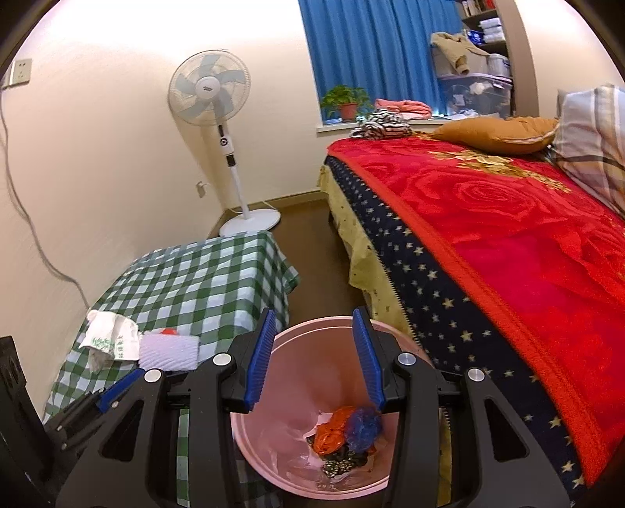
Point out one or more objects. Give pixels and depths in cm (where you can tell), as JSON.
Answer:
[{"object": "blue wad", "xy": [363, 426], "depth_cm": 36.2}, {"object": "fan", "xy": [209, 88], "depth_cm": 88.4}, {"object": "paper bag", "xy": [111, 338]}, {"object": "bin", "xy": [274, 442], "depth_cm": 28.8}, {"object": "worktop", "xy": [203, 274], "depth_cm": 48.8}]

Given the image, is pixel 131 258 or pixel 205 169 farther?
pixel 205 169

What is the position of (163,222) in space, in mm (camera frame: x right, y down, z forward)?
(-628, -145, 869)

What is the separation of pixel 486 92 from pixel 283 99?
1662mm

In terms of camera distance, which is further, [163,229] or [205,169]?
[205,169]

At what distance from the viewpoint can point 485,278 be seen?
0.175m

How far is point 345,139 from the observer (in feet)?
3.148

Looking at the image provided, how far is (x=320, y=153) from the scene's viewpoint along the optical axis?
1493 mm

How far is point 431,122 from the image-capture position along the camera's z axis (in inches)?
53.65

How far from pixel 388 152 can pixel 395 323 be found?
1.526 ft

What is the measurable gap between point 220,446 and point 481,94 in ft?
7.621

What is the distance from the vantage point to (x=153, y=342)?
0.896ft

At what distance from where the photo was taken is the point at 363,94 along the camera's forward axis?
1.501 meters

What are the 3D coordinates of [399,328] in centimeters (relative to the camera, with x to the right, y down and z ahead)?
(12.8, 10.3, 32.3)

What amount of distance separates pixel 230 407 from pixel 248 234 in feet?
1.812

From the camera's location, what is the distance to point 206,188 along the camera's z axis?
1354mm

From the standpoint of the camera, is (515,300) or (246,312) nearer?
(515,300)

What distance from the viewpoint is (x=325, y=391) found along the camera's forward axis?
1.336 ft
